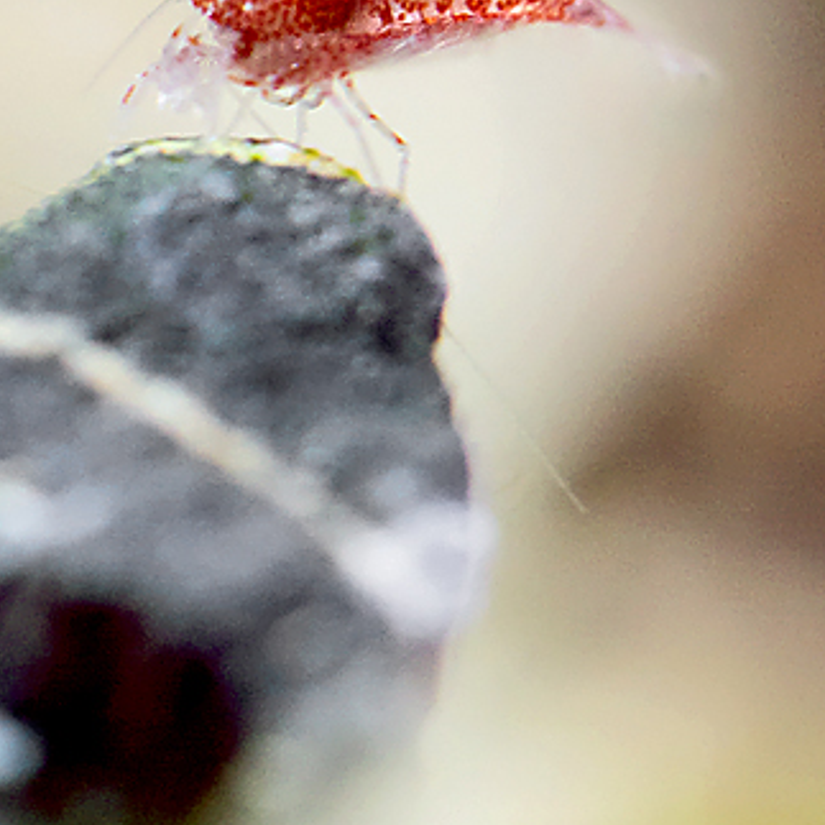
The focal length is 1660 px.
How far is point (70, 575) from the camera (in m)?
0.048
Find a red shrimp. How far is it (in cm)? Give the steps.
Pixel: (335, 19)
Opposite edges: (167, 44), (616, 14)
Size in the image = √((616 - 167)² + (44 - 14)²) = 450 px
Actual size ≈ 1.8 cm
Depth = focal length · actual size / size in the image = 1660 · 1.8 / 450 = 6.6 cm
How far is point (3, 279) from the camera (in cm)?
5.6
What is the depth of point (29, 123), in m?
0.089
